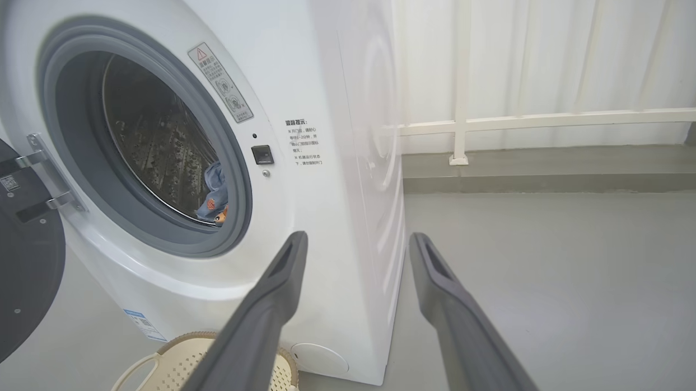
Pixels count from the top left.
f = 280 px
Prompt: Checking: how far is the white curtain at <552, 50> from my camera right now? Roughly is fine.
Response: Around 0.98 metres

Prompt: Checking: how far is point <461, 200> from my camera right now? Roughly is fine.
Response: Around 1.07 metres

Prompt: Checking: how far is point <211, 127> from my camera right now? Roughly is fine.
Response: Around 0.32 metres

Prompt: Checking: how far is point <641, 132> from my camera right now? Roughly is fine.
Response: Around 1.06 metres

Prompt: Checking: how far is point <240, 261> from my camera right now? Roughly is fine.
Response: Around 0.43 metres

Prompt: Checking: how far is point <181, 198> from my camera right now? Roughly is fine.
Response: Around 0.54 metres

